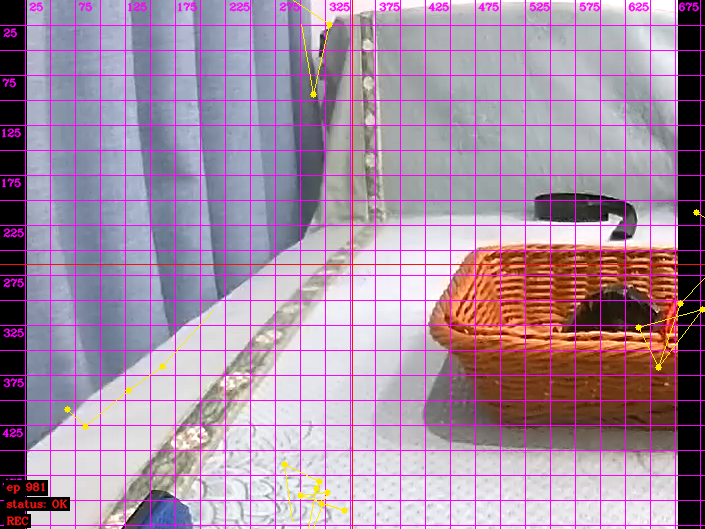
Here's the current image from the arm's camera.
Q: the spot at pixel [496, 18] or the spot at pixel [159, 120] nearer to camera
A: The closer one is the spot at pixel [159, 120].
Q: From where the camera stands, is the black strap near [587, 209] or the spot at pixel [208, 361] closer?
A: Looks like the spot at pixel [208, 361].
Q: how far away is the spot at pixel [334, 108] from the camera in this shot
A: 1257mm.
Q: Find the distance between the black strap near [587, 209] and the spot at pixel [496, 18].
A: Roughly 464mm in a straight line.
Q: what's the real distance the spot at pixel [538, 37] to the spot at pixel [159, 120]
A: Roughly 802mm in a straight line.
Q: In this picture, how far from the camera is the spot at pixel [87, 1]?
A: 586mm, roughly.
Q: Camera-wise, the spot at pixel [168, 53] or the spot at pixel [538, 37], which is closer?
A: The closer one is the spot at pixel [168, 53].
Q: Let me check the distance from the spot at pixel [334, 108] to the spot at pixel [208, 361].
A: Looks like 867mm.
